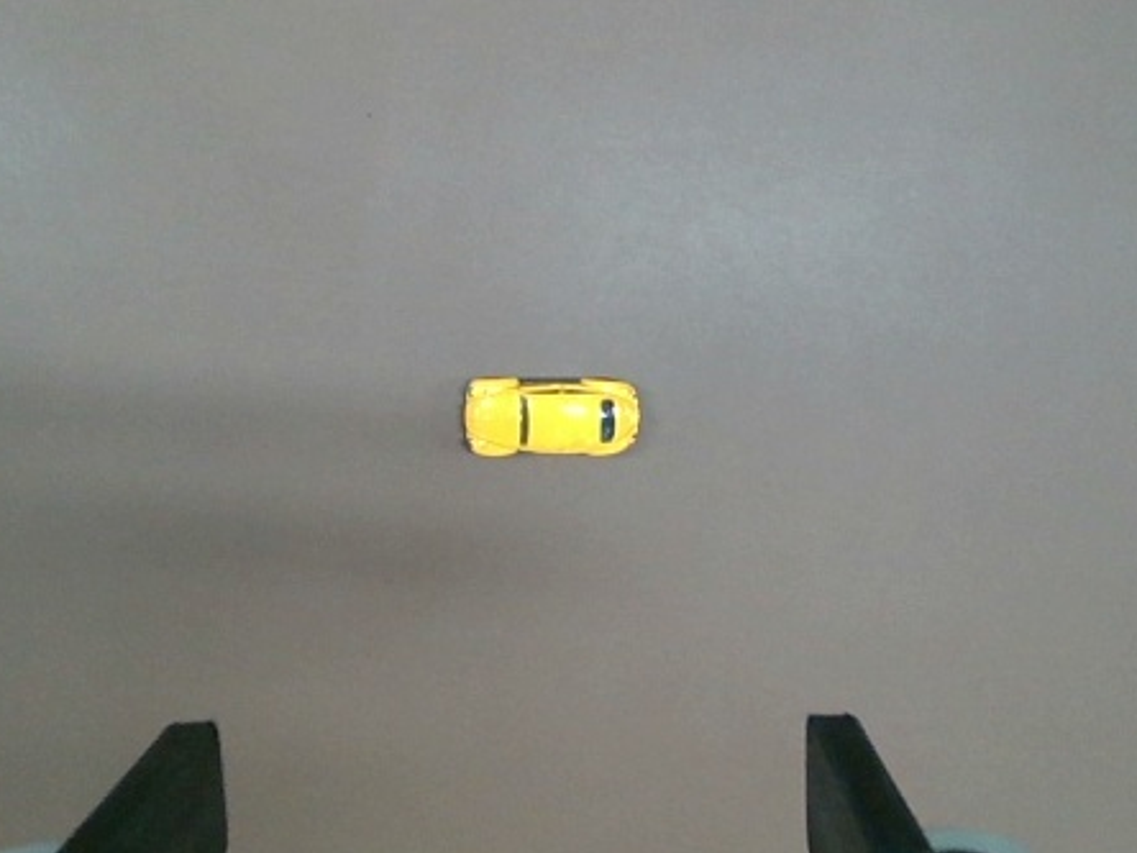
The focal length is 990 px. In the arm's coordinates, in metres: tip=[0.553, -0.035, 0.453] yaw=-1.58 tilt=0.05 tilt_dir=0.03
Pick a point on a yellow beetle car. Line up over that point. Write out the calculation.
Yellow beetle car: at (513, 416)
Going straight down, the gripper lands at: (562, 422)
Offset right in the picture ≈ -0.029 m
Offset up in the picture ≈ 0.005 m
Picture right, in the arm's axes = (cos(yaw), sin(yaw)) = (cos(-1.58), sin(-1.58)) = (-0.009, -1.000)
Picture up, in the arm's axes = (-sin(yaw), cos(yaw)) = (1.000, -0.009)
Move = offset right × picture right + offset up × picture up = -0.029 × (-0.009, -1.000) + 0.005 × (1.000, -0.009) = (0.005, 0.029) m
Goal = tip + move = (0.553, -0.035) + (0.005, 0.029) = (0.558, -0.006) m
Distance to move = √(0.005² + 0.029²) = 0.029 m
Lined up before moving (within 0.02 m)? 0.029 ≥ 0.02, so no
